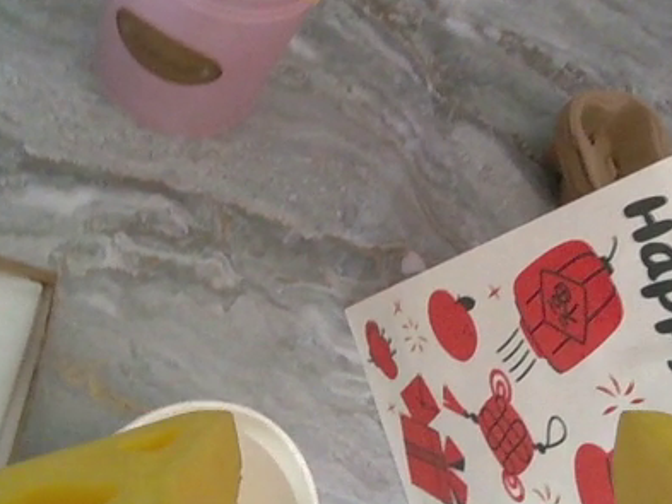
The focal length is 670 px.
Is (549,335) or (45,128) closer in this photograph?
(549,335)

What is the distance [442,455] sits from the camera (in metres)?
0.377

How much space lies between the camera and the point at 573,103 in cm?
49.3

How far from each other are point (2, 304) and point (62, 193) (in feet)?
0.253

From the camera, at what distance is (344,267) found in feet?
1.481

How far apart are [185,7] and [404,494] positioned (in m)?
0.308

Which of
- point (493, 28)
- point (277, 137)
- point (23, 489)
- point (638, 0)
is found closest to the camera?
point (23, 489)

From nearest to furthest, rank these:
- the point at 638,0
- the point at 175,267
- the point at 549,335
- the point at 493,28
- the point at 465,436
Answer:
1. the point at 549,335
2. the point at 465,436
3. the point at 175,267
4. the point at 493,28
5. the point at 638,0

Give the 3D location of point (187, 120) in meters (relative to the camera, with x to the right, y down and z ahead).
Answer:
(-0.089, -0.080, 0.412)

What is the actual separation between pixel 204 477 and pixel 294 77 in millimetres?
420

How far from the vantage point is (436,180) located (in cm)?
49.9

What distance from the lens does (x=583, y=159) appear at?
18.85 inches

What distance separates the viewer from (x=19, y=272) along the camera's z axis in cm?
36.3

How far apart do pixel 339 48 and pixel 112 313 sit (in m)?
0.248

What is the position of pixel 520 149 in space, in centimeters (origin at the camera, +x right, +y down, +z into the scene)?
(15.3, -8.5, 54.0)

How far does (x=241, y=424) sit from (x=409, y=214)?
0.254m

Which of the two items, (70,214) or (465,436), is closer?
(465,436)

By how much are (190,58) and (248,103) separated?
8.4 cm

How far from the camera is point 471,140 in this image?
1.712 feet

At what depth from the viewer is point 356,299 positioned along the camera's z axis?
0.449 m

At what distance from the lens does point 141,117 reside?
41.7 cm

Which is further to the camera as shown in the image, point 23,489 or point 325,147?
point 325,147

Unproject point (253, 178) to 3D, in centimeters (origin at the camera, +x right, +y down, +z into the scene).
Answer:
(-5.2, -4.8, 44.4)
